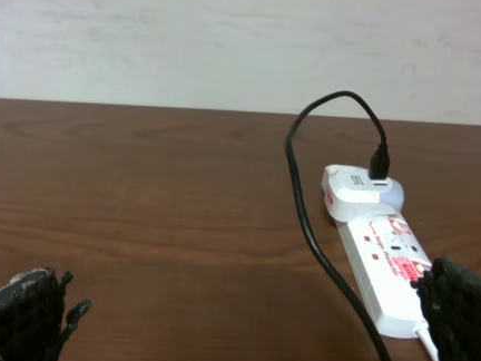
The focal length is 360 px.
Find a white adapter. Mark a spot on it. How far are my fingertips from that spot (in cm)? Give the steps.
Where the fingertips would meet: at (234, 299), depth ≈ 9.5 cm
White adapter: at (388, 257), depth ≈ 31.1 cm
Ahead = object depth - fingertip depth = 31.1 - 9.5 = 21.6 cm
Right of the fingertips ≈ 13.3 cm
Down from the fingertips ≈ 4.4 cm
Distance = sqrt(ahead^2 + right^2 + down^2) = sqrt(21.6^2 + 13.3^2 + 4.4^2) = 25.7 cm
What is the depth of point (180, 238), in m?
0.35
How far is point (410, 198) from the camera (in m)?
0.43
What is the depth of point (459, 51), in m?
0.57
